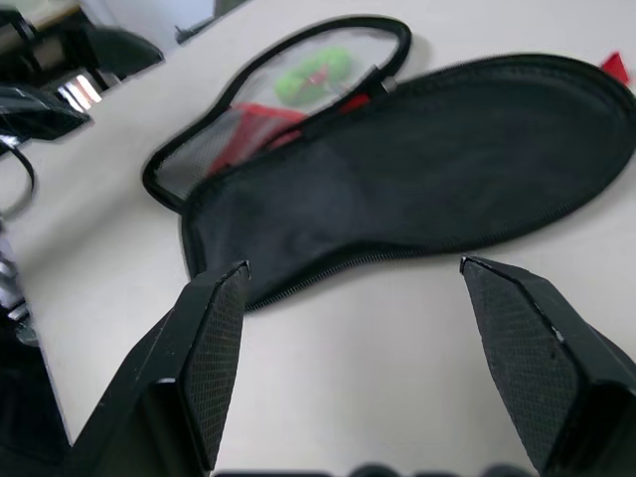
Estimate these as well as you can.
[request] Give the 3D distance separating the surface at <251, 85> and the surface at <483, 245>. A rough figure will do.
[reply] 12 in
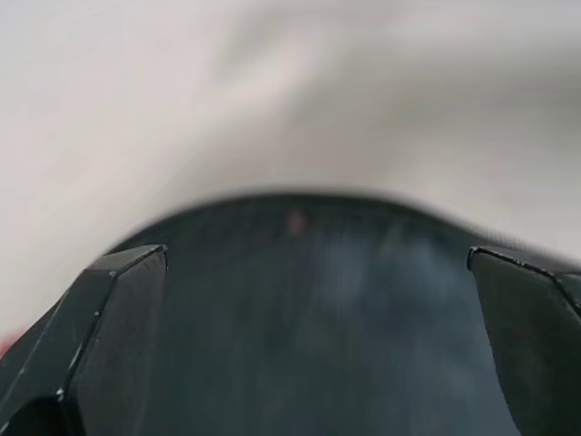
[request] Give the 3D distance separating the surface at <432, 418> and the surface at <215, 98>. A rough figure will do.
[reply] 8 in
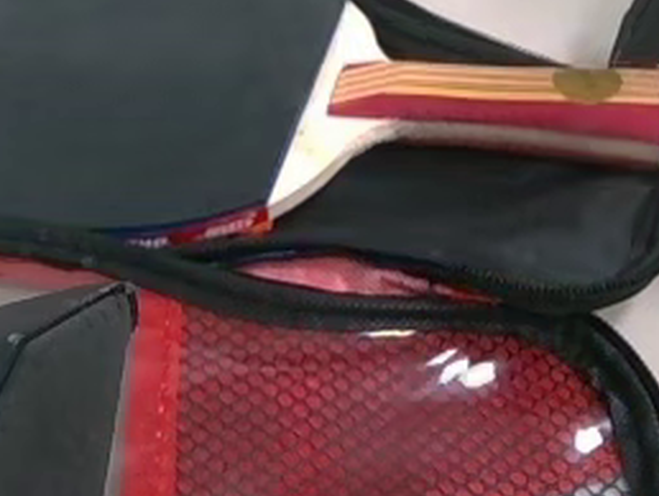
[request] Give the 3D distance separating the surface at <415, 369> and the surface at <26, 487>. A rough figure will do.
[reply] 6 in
